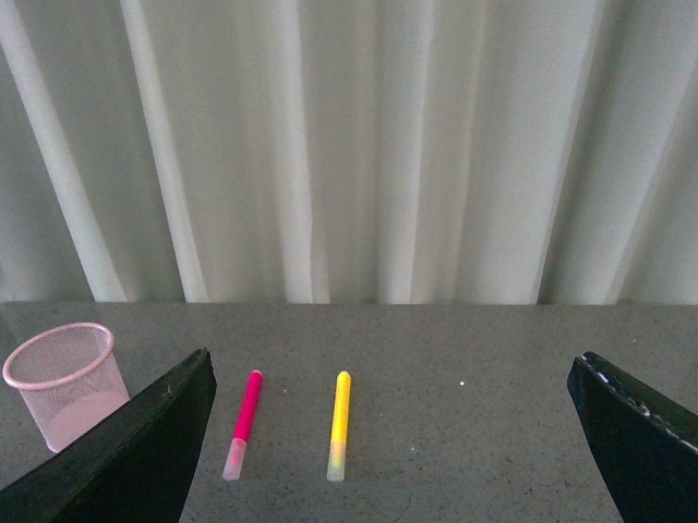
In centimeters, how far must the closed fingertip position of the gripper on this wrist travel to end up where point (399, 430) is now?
37.4

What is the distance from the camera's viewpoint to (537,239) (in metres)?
0.59

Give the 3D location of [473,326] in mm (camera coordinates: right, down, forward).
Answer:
(172, 82, 600)

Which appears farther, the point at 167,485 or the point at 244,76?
the point at 244,76

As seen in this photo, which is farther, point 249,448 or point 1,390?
point 1,390

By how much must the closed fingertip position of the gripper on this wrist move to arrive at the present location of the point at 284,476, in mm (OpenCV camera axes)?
(-68, 171, 297)

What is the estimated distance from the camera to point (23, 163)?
58.8cm

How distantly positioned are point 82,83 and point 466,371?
577 mm

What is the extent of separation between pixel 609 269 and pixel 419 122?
0.35m

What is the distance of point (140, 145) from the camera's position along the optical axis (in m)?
0.58

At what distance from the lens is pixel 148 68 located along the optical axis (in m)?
0.48

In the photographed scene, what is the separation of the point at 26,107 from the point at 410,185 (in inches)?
18.36

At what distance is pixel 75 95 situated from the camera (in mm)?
517

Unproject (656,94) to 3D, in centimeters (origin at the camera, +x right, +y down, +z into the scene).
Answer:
(35.5, -20.0, 49.7)

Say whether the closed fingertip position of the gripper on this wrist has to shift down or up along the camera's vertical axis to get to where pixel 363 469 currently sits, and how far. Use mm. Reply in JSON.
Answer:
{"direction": "down", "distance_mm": 166}

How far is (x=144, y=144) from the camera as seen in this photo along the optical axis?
1.906 feet

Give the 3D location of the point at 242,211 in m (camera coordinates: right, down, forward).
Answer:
(-0.154, -0.080, 0.629)

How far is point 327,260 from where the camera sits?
64.0 cm

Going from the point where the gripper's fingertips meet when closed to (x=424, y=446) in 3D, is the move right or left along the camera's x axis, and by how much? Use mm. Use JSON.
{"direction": "right", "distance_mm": 66}

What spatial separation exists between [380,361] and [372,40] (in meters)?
0.39

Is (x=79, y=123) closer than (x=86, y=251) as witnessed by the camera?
Yes

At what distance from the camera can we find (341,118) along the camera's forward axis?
0.56 metres

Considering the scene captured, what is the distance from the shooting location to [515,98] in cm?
52.6

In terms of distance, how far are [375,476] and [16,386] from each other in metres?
0.31

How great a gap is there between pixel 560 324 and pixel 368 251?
0.29 m

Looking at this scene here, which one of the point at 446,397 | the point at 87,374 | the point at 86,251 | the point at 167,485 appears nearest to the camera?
the point at 167,485

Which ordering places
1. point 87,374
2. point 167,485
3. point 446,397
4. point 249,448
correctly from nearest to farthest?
point 167,485 < point 87,374 < point 249,448 < point 446,397
